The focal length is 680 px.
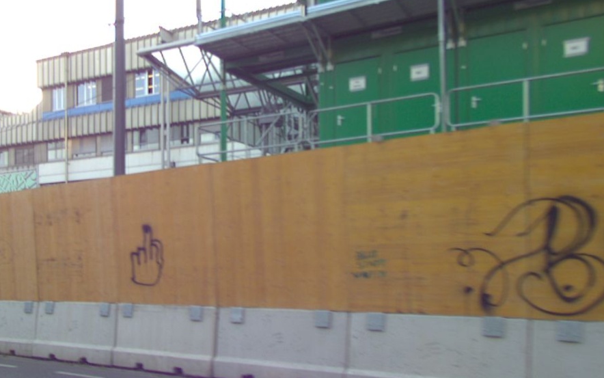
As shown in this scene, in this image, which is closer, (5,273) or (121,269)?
(121,269)

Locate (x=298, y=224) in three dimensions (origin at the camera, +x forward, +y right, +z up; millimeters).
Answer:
(9033, -66, -450)

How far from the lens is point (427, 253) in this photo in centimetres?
825

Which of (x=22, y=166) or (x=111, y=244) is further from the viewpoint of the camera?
(x=22, y=166)

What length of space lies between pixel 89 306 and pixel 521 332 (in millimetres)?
6537

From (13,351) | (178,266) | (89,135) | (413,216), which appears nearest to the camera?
(413,216)

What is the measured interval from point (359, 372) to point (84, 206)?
17.5 feet

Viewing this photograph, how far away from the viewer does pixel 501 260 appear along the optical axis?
25.9 ft

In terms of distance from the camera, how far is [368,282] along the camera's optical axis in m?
8.54

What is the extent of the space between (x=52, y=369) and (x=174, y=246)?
9.62ft

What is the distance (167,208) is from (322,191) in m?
2.51

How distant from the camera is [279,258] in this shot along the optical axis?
9167 mm

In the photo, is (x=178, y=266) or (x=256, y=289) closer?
(x=256, y=289)

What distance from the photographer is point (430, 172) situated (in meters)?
8.26

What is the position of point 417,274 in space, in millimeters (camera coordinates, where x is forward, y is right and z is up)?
(8284, 1292, -969)

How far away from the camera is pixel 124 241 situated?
10502 millimetres

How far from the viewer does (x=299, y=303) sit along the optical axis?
29.4 ft

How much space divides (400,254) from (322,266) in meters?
1.00

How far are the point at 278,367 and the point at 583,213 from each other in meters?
3.85

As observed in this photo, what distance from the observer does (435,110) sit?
1348cm

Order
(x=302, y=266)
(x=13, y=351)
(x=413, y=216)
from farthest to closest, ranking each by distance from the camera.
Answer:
1. (x=13, y=351)
2. (x=302, y=266)
3. (x=413, y=216)

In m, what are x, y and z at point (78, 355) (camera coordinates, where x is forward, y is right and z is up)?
(10.65, -3.66, -2.66)

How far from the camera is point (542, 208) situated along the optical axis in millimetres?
7732
